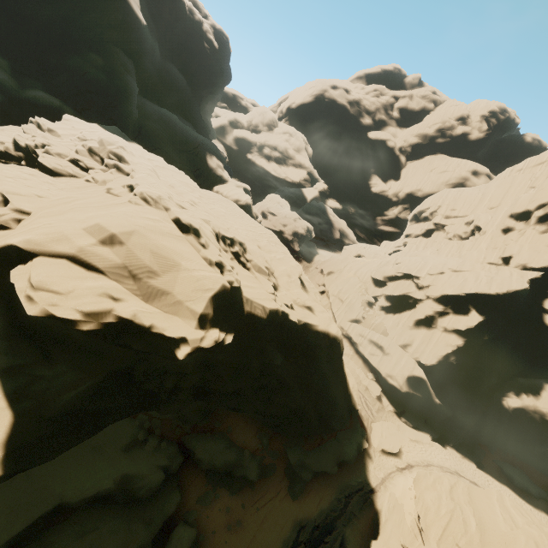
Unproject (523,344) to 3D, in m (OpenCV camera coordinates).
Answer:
(29.38, 8.31, 32.25)

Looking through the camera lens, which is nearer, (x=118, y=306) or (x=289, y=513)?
(x=118, y=306)

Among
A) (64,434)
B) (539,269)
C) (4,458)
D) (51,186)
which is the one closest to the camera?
(4,458)

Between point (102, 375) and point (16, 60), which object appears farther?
point (16, 60)

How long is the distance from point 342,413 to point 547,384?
23989mm

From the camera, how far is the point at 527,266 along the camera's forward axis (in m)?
34.7

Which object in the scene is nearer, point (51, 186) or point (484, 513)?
point (51, 186)

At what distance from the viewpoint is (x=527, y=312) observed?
3222 cm

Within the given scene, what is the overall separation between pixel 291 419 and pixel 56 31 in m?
44.6

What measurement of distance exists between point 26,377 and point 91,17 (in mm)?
39837

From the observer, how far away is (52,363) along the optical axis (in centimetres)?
928

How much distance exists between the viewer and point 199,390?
50.5 feet

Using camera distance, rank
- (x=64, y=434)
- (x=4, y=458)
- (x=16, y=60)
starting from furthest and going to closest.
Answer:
(x=16, y=60) > (x=64, y=434) > (x=4, y=458)

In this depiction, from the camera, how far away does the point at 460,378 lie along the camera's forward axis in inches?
1287

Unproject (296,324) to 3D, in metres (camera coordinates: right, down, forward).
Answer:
(1.60, 3.60, 19.36)

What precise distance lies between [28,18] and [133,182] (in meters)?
29.5

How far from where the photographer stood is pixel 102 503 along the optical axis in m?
16.3

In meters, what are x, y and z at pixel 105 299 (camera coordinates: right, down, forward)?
(-5.65, 0.85, 9.20)

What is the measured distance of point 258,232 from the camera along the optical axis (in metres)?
27.5

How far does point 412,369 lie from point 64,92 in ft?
161

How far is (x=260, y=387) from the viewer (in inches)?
752

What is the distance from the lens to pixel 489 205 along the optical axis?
49.2 m

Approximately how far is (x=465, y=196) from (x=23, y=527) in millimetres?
69615
